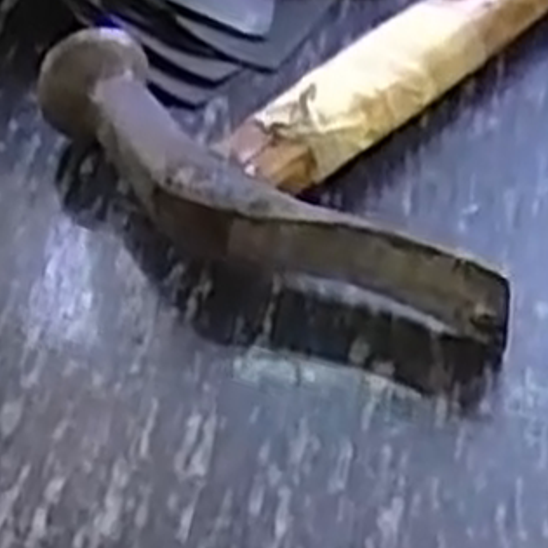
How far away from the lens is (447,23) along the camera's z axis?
0.391 meters

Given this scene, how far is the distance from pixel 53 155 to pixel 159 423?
0.108 meters

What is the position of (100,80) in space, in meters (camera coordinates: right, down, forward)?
(-0.047, -0.052, 0.374)

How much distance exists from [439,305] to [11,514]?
0.355 ft

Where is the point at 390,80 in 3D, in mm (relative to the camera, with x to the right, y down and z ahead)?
(31, -51, 371)

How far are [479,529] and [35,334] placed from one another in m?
0.117

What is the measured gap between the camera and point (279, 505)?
296 mm

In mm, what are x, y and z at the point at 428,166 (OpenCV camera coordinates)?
(42, -29, 380)

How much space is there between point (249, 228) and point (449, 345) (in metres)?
0.054

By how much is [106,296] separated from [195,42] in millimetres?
108

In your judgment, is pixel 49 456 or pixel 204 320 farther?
pixel 204 320

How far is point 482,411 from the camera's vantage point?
12.34 inches

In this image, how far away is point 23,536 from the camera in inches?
11.57

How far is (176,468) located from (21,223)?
3.88 inches

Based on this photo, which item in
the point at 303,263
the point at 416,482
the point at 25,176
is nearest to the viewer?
the point at 416,482

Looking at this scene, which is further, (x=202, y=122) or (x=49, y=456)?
(x=202, y=122)

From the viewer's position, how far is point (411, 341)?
0.331 meters

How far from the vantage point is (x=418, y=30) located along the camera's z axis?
1.256ft

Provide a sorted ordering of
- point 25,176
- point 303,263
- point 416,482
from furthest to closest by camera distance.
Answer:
point 25,176, point 303,263, point 416,482

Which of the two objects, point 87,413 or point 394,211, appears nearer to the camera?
point 87,413

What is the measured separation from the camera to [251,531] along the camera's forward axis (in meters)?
0.292

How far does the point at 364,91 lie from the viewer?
1.198 ft

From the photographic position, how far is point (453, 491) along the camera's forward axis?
0.297 metres
